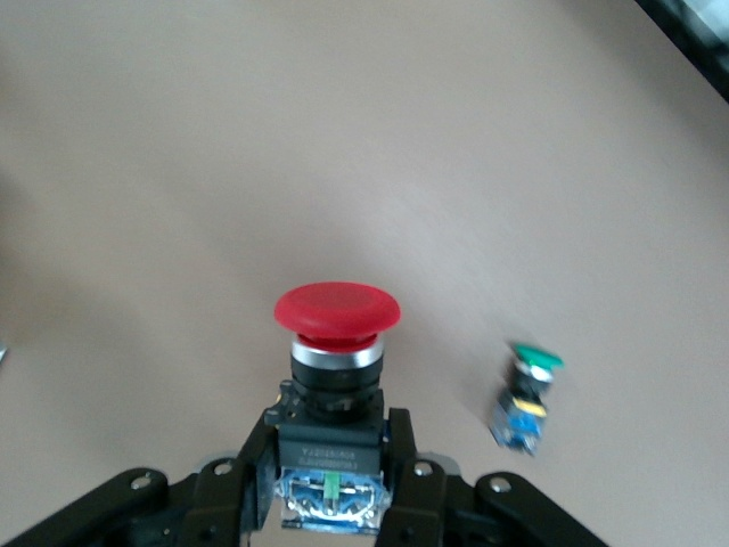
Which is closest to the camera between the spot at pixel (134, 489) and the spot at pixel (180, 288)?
the spot at pixel (134, 489)
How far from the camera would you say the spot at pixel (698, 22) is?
34.1 cm
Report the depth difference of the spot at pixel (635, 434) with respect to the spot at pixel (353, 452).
23.2 cm
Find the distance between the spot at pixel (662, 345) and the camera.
36.1 cm
